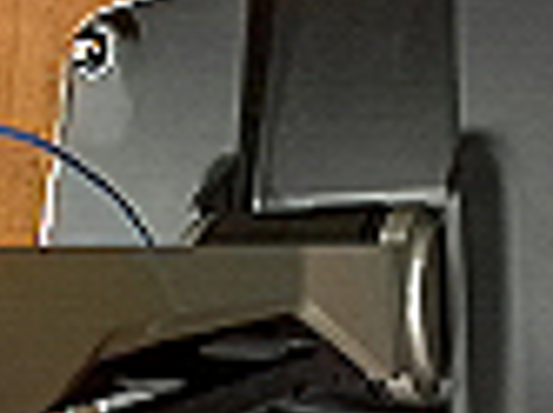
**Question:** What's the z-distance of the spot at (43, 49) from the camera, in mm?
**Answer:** 1095 mm

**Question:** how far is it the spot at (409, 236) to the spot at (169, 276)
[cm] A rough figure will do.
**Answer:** 17 cm

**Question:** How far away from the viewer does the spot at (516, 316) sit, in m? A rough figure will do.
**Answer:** 0.38 m

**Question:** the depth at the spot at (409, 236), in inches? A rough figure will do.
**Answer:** 14 in

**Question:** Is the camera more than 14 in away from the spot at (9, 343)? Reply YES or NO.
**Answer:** NO

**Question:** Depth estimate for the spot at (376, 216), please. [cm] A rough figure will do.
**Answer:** 37 cm

